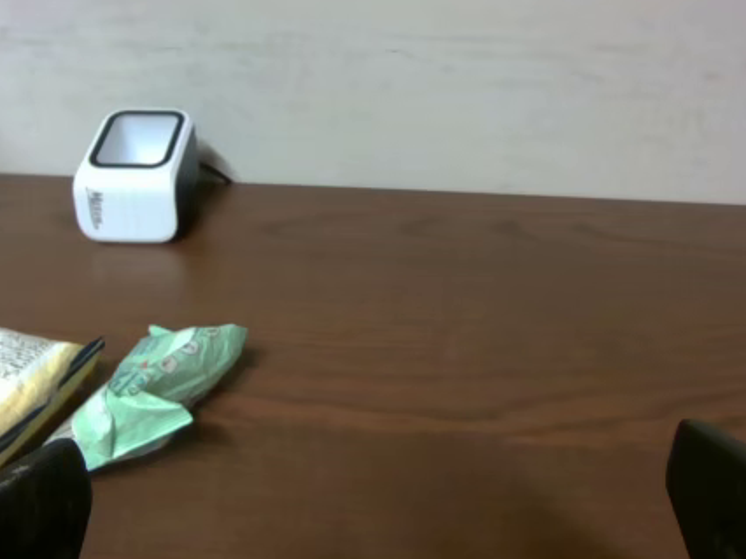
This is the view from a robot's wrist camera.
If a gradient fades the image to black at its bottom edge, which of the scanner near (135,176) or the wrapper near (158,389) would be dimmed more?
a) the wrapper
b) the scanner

a

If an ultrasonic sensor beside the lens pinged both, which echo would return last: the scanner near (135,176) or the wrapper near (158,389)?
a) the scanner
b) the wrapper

a

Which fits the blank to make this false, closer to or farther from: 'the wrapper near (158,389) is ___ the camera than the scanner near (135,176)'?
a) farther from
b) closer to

a

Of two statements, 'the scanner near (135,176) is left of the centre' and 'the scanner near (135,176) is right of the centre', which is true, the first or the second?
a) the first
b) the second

a

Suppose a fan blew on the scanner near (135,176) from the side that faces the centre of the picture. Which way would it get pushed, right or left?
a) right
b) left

b

